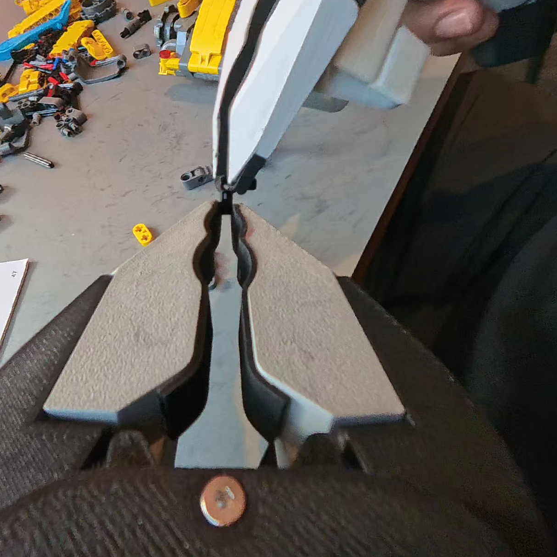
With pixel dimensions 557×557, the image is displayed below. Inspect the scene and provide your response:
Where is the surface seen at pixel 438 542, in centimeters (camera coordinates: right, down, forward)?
(1.9, 3.2, 5.3)

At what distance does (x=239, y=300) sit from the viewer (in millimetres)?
179

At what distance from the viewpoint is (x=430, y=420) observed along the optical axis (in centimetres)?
7.0

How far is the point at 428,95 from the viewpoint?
230 mm

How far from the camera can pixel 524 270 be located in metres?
0.196

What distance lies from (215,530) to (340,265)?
143 mm

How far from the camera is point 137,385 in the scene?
6.8 centimetres

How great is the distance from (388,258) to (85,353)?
0.841 ft

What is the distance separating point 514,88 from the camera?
0.341 metres

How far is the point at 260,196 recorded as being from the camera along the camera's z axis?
0.208 meters

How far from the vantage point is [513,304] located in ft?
0.612

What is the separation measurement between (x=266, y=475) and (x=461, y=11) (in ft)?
0.565

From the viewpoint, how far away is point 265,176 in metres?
0.215

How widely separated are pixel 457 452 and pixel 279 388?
0.096ft

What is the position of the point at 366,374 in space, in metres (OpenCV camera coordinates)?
(0.016, 0.018, 0.076)

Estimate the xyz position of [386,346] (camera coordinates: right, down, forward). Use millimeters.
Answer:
(21, 13, 82)
